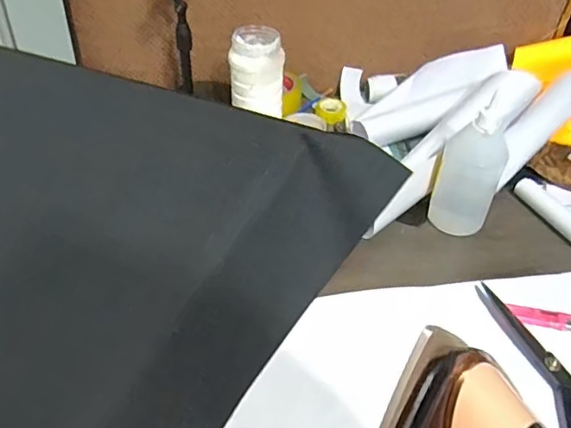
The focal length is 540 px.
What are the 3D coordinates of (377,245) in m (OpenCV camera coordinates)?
(0.122, 0.042, 0.712)

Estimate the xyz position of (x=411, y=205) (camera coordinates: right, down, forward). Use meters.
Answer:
(0.172, -0.011, 0.730)

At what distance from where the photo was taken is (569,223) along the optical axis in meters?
0.720

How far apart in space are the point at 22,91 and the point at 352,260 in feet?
1.400

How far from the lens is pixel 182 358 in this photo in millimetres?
216

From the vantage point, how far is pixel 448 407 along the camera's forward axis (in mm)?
180

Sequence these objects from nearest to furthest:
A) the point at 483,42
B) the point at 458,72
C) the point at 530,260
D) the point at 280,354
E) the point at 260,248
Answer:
the point at 260,248 → the point at 280,354 → the point at 530,260 → the point at 458,72 → the point at 483,42

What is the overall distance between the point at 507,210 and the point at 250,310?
61.3 cm

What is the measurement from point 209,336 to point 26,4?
0.780 meters

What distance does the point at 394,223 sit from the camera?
72.1 centimetres

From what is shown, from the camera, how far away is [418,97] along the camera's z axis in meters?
0.831

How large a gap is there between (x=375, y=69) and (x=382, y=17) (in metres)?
0.090

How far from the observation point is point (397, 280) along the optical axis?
0.691m

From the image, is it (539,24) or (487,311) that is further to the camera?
(539,24)

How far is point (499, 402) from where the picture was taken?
180 millimetres

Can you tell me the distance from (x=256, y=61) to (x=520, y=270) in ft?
1.484

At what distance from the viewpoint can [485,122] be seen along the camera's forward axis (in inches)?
24.64

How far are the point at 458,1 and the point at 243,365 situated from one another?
0.860 m

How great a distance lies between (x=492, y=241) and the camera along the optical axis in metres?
0.715

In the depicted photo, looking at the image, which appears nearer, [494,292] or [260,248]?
[260,248]

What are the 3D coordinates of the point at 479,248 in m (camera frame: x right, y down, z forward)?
(0.257, 0.045, 0.711)

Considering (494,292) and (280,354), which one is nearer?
(280,354)

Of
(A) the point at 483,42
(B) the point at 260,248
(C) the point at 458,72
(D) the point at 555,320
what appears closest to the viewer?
(B) the point at 260,248
